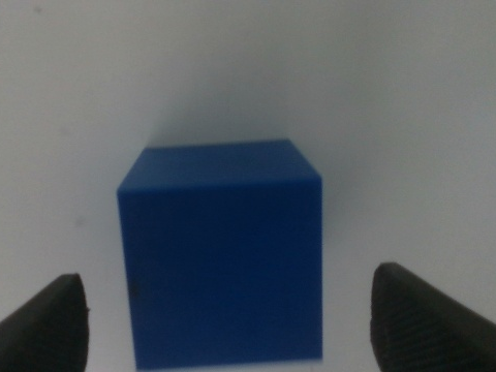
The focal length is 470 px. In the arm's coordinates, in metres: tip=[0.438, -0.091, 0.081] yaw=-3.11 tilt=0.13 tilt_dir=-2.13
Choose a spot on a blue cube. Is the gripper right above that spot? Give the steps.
Blue cube: at (223, 251)
Spot straight below the gripper: (229, 290)
Gap right in the image ≈ -0.002 m
Gap up in the image ≈ 0.011 m
Image right, in the arm's axes = (cos(yaw), sin(yaw)) = (cos(-3.11), sin(-3.11)) = (-1.000, -0.032)
Image up, in the arm's axes = (-sin(yaw), cos(yaw)) = (0.032, -1.000)
Move = gap right * image right + gap up * image up = -0.002 * (-1.000, -0.032) + 0.011 * (0.032, -1.000) = (0.002, -0.011) m
Goal = tip + move = (0.438, -0.091) + (0.002, -0.011) = (0.440, -0.102) m
Distance to move = sqrt(0.002^2 + (-0.011)^2) = 0.011 m
Lined up (within 0.02 m)? 0.011 < 0.02, so yes
